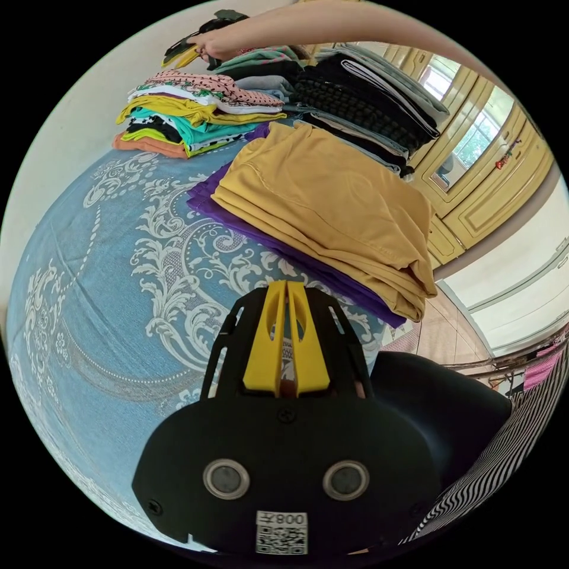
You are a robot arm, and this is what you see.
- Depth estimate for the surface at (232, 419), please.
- The depth is 4.5 centimeters.
